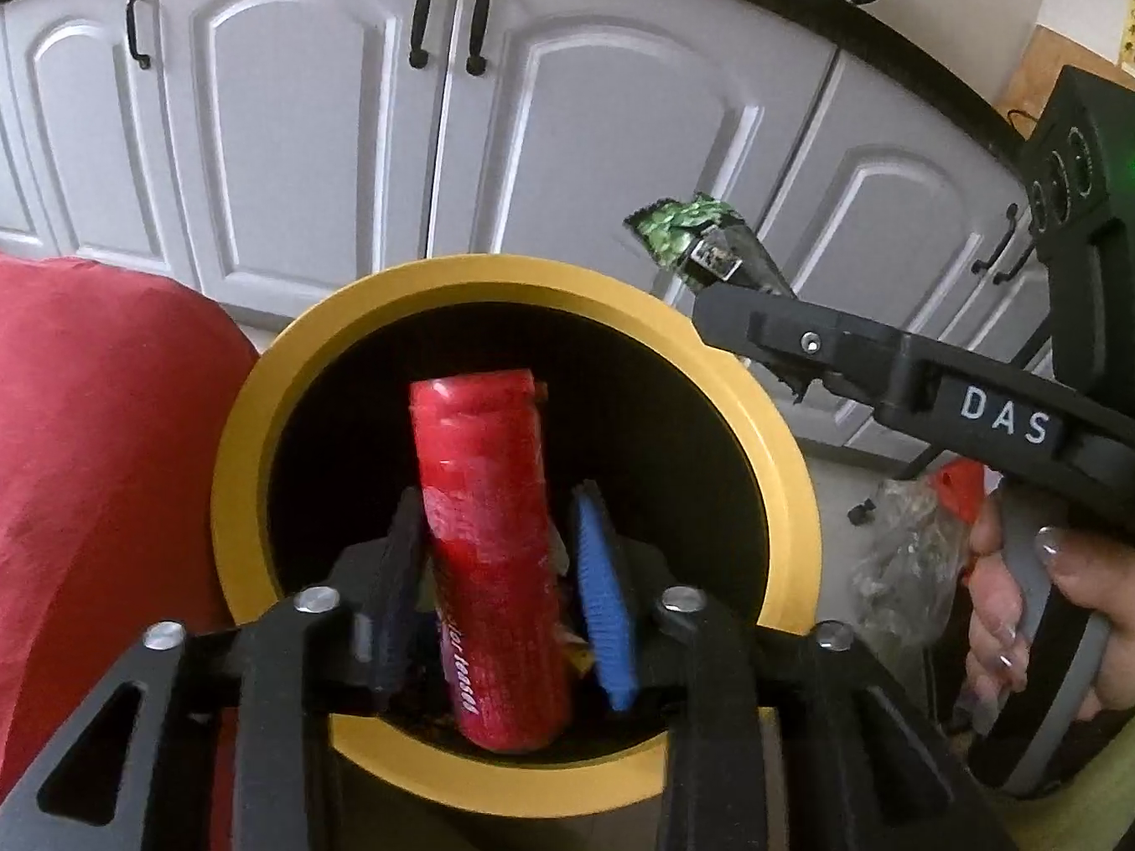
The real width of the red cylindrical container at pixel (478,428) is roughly 2.3 centimetres.
